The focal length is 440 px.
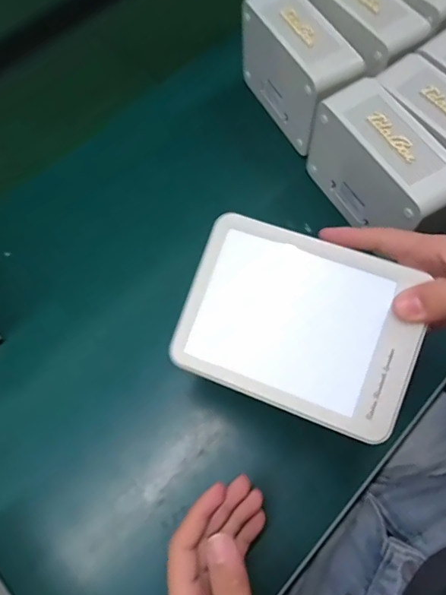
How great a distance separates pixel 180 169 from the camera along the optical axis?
55.4 cm

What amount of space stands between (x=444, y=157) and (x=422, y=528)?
0.313m

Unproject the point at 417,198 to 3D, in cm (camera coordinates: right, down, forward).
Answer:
(14.9, -7.6, 33.3)

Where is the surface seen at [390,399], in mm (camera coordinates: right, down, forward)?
(95, 58, 250)

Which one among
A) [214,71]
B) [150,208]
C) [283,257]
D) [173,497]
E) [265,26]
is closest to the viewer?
[283,257]

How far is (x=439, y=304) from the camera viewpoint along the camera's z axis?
0.241 meters

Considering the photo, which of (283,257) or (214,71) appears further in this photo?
(214,71)

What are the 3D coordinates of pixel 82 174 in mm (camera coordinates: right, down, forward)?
(-176, -154, 546)

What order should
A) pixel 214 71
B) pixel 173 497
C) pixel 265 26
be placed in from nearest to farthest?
pixel 173 497 → pixel 265 26 → pixel 214 71

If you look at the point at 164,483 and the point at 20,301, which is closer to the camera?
the point at 164,483

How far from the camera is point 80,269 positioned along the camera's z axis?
0.547m

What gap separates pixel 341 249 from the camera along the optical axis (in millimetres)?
264

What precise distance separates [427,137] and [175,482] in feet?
1.139

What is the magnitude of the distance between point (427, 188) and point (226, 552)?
28.8cm

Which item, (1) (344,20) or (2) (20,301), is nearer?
(1) (344,20)

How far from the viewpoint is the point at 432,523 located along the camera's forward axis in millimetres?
384

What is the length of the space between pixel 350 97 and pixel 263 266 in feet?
0.650

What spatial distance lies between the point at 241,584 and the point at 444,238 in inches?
9.25

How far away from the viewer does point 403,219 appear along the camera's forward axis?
0.353 m

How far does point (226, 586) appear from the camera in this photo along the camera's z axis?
0.241 m

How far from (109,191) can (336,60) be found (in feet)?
1.013

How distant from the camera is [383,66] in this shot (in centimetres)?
41.2

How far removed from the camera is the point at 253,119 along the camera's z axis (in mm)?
511
